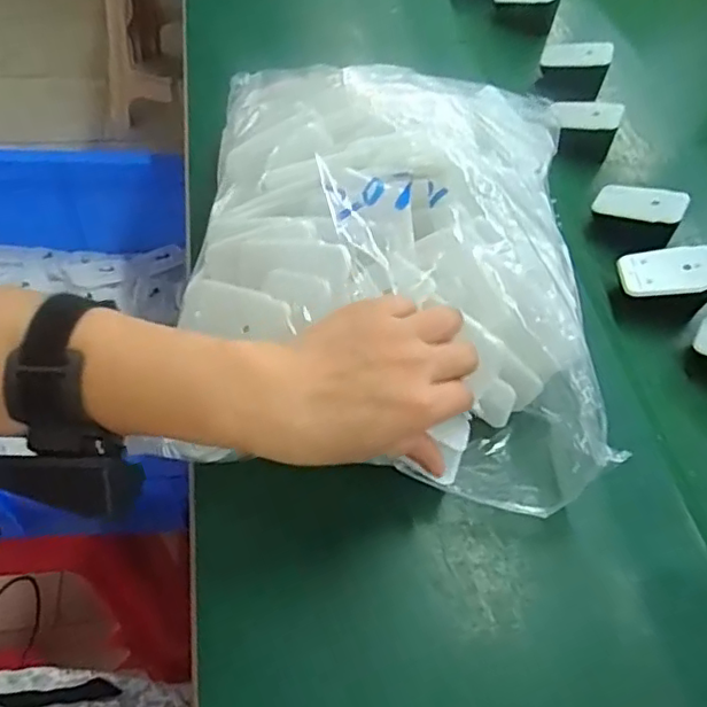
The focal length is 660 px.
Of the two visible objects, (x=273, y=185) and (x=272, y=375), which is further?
(x=273, y=185)

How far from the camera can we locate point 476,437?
42.5 cm

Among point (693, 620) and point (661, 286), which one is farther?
point (661, 286)

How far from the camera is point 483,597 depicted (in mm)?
368

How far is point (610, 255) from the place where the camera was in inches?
20.72

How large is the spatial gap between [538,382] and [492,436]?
0.150ft

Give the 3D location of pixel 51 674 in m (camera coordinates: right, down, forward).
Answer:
(-0.213, 0.225, 0.464)

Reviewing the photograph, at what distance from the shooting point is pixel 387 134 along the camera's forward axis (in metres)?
0.41

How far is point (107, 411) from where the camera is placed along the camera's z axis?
1.012 feet

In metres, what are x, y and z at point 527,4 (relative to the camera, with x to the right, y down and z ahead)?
(0.186, -0.373, 0.706)

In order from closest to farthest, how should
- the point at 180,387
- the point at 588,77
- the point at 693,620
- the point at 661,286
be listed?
the point at 180,387 → the point at 693,620 → the point at 661,286 → the point at 588,77

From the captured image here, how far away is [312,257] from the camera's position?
0.38 m

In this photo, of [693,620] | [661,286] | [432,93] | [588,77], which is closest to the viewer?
[693,620]

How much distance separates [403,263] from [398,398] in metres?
0.10

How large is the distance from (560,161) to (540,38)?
24.0cm

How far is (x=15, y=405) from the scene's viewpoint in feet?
0.98

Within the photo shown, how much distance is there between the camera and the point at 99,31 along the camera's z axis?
194.8 cm

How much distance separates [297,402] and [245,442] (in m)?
0.03

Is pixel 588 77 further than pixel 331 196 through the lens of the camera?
Yes

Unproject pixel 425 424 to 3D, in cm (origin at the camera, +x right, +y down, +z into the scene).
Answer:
(3.4, 3.4, 31.5)

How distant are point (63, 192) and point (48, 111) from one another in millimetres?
1205

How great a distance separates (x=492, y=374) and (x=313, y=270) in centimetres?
12.3

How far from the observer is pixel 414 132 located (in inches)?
16.02
